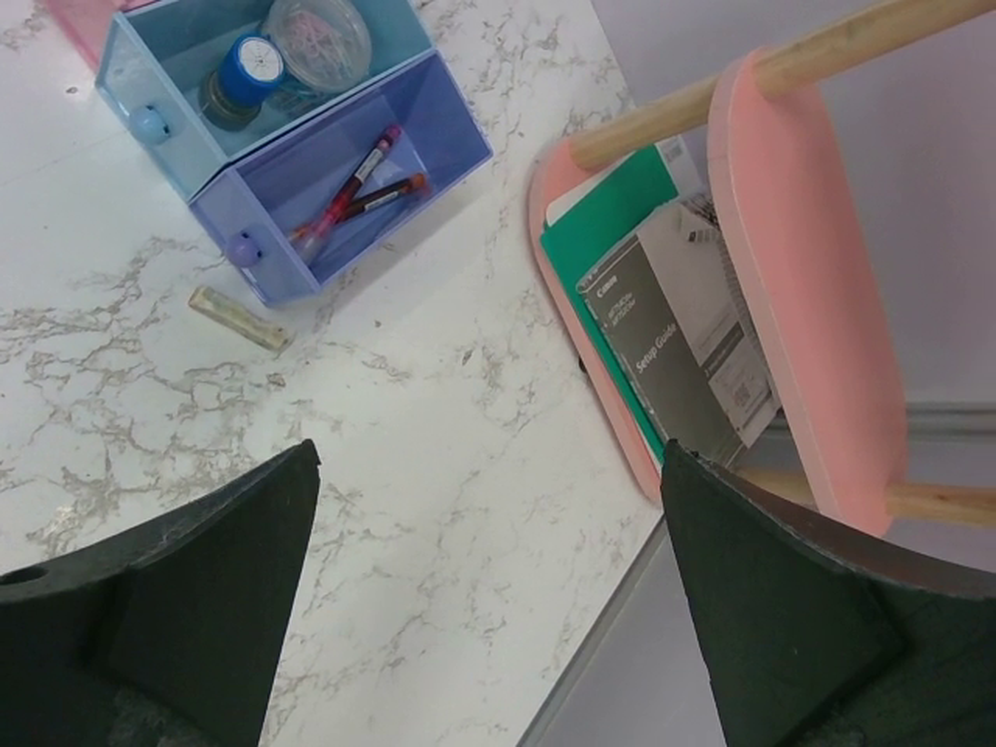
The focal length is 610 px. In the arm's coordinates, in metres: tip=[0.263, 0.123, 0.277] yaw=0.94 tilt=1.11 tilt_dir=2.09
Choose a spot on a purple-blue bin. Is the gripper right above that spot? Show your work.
Purple-blue bin: pixel (277, 187)
Going straight down, the gripper lands at: (203, 444)
Gap right in the image ≈ 0.036 m
Gap up in the image ≈ 0.161 m
Image right, in the arm's axes = (cos(yaw), sin(yaw)) = (cos(0.94), sin(0.94)) = (0.590, 0.808)
Image up, in the arm's axes = (-sin(yaw), cos(yaw)) = (-0.808, 0.590)
Move = gap right · image right + gap up · image up = 0.036 · (0.590, 0.808) + 0.161 · (-0.808, 0.590) = (-0.109, 0.124) m
Goal = tip + move = (0.263, 0.123) + (-0.109, 0.124) = (0.154, 0.247) m
Length of the move = √((-0.109)² + 0.124²) = 0.165 m
Lined up (within 0.02 m)? 0.165 ≥ 0.02, so no
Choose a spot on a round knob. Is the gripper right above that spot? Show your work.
Round knob: pixel (147, 123)
Going straight down, the gripper lands at: (203, 444)
Gap right in the image ≈ -0.044 m
Gap up in the image ≈ 0.162 m
Image right, in the arm's axes = (cos(yaw), sin(yaw)) = (cos(0.94), sin(0.94)) = (0.590, 0.808)
Image up, in the arm's axes = (-sin(yaw), cos(yaw)) = (-0.808, 0.590)
Move = gap right · image right + gap up · image up = -0.044 · (0.590, 0.808) + 0.162 · (-0.808, 0.590) = (-0.157, 0.060) m
Goal = tip + move = (0.263, 0.123) + (-0.157, 0.060) = (0.106, 0.183) m
Length of the move = √((-0.157)² + 0.060²) = 0.168 m
Lined up (within 0.02 m)? 0.168 ≥ 0.02, so no
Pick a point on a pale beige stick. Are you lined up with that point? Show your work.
Pale beige stick: pixel (890, 24)
Going straight down, the gripper lands at: (203, 444)
Gap right in the image ≈ 0.272 m
Gap up in the image ≈ 0.227 m
Image right, in the arm's axes = (cos(yaw), sin(yaw)) = (cos(0.94), sin(0.94)) = (0.590, 0.808)
Image up, in the arm's axes = (-sin(yaw), cos(yaw)) = (-0.808, 0.590)
Move = gap right · image right + gap up · image up = 0.272 · (0.590, 0.808) + 0.227 · (-0.808, 0.590) = (-0.023, 0.354) m
Goal = tip + move = (0.263, 0.123) + (-0.023, 0.354) = (0.240, 0.477) m
Length of the move = √((-0.023)² + 0.354²) = 0.355 m
Lined up (within 0.02 m)? 0.355 ≥ 0.02, so no
